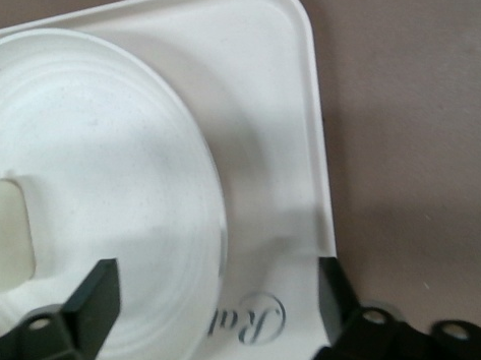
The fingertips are 4 cm off the table.
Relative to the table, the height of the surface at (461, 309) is 0 cm.
